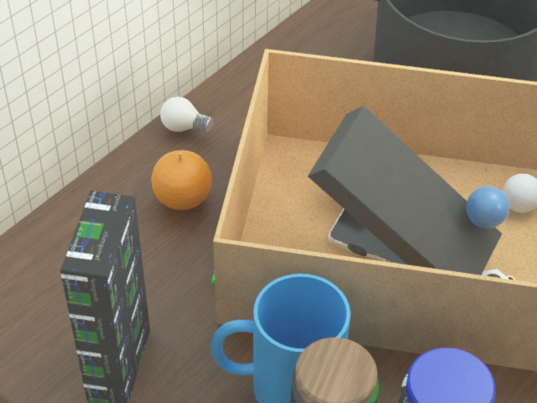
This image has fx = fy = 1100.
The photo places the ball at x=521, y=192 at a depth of 110.1 cm.
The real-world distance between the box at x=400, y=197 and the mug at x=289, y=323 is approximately 15.4 cm.
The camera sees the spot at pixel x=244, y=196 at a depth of 108.0 cm.
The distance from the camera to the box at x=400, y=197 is 100.3 cm.
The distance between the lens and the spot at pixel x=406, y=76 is 110.6 cm.
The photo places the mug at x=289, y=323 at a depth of 98.1 cm.
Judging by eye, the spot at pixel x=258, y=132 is 112.3 cm from the camera.
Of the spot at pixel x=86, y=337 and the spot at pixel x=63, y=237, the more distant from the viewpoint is the spot at pixel x=63, y=237.
